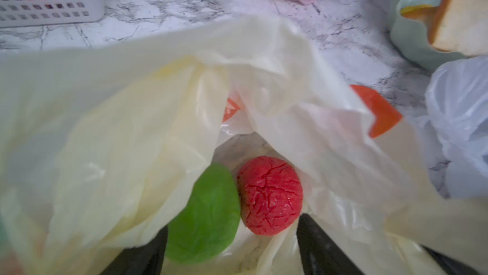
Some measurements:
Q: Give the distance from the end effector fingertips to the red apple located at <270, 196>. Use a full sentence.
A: The straight-line distance between the gripper tips and the red apple located at <270, 196> is 0.056 meters.
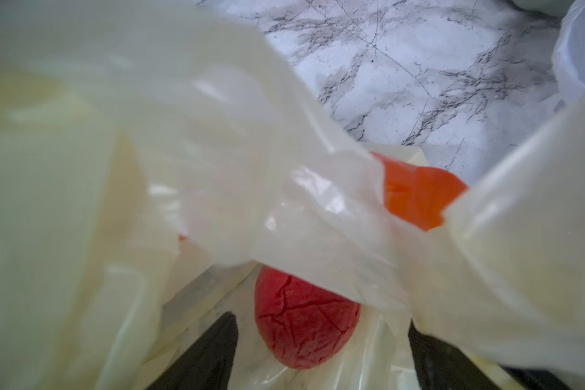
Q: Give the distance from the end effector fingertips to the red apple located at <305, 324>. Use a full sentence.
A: The straight-line distance between the gripper tips and the red apple located at <305, 324> is 0.024 meters.
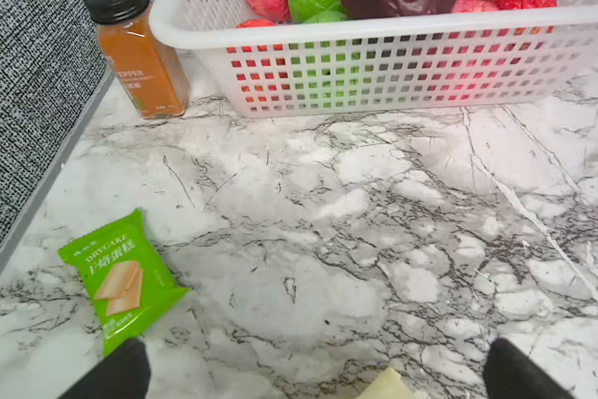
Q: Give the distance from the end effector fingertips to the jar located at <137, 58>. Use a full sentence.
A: The straight-line distance between the gripper tips and the jar located at <137, 58> is 0.250 meters.
